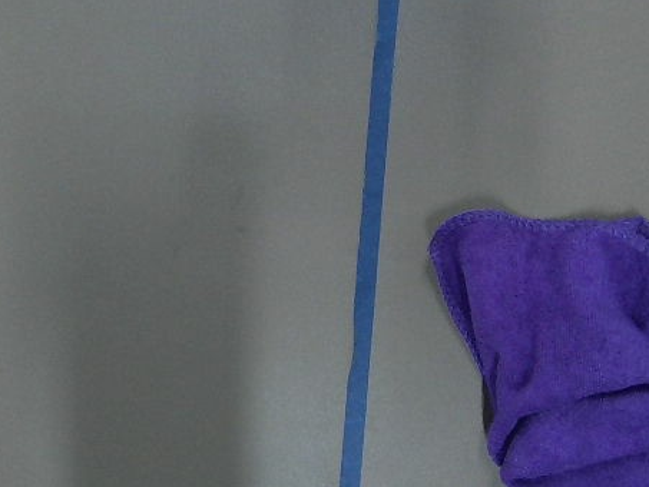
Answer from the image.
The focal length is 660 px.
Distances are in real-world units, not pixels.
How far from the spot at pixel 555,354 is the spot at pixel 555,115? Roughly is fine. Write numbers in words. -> one hundred thirteen millimetres
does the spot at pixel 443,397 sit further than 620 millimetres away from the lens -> no
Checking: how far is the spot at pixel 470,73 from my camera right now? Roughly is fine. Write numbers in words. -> three hundred sixteen millimetres
